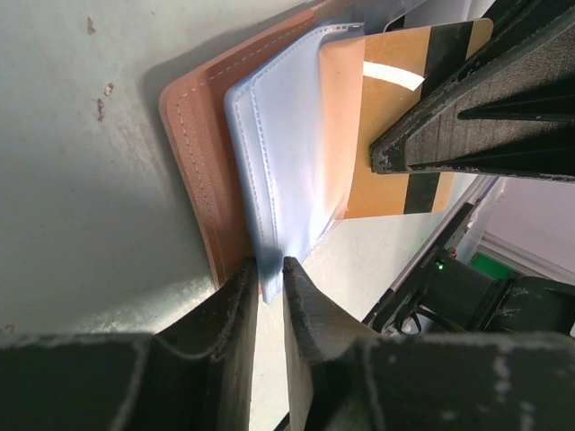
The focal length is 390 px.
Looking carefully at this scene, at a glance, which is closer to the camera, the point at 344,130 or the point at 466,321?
the point at 344,130

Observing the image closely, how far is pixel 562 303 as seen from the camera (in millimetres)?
347

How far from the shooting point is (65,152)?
7.9 centimetres

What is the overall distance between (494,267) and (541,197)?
0.15m

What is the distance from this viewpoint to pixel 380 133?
15.0 cm

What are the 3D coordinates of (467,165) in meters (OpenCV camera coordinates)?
(0.066, -0.018, 0.144)

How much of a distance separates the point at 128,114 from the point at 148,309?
0.06m

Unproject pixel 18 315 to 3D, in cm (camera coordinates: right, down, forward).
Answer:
(-6.3, 2.4, 8.8)

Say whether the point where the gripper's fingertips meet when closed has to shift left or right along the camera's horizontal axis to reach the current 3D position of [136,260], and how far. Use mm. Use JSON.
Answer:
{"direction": "left", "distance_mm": 36}

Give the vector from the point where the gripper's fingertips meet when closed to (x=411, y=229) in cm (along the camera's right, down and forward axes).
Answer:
(11.1, -0.7, 18.0)

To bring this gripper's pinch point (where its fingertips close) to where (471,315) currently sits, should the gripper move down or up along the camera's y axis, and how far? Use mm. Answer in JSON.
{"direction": "down", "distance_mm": 81}

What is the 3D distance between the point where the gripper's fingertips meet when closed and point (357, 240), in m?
0.10

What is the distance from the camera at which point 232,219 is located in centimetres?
12.7

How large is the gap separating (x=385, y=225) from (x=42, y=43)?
23.7cm

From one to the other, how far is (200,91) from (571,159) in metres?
0.12

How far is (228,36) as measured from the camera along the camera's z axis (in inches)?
3.88

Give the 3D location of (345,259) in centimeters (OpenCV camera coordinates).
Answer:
(3.6, 2.7, 24.2)

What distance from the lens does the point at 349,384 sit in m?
0.04

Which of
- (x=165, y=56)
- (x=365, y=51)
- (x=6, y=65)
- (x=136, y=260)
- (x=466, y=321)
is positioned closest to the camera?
(x=6, y=65)

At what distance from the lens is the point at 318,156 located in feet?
0.46

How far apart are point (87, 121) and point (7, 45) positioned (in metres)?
0.02

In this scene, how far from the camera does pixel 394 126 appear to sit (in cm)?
14.4

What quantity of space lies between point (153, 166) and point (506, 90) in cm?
11.1

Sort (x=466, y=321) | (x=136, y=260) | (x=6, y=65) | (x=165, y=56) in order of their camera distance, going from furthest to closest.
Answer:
(x=466, y=321), (x=136, y=260), (x=165, y=56), (x=6, y=65)

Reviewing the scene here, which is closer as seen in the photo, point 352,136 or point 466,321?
point 352,136

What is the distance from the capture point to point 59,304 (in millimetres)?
95
